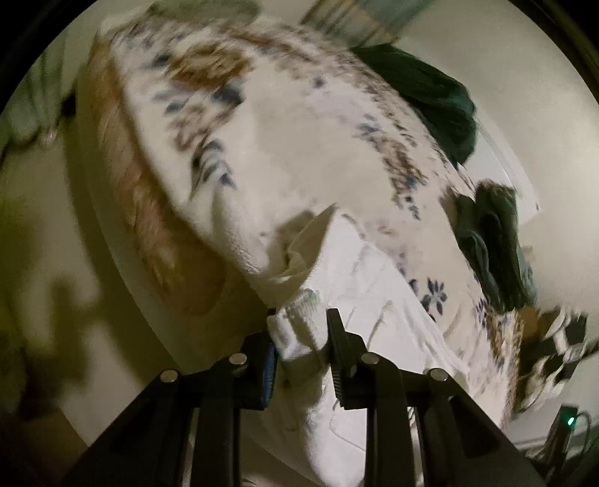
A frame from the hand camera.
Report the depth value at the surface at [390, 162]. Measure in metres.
0.38 m.

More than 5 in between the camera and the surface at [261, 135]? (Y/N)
Y.

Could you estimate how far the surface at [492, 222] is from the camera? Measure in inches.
15 in.

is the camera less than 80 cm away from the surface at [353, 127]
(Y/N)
Y.

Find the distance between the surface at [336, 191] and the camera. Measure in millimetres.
256 mm.

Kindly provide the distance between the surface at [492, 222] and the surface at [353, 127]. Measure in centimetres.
37 cm.

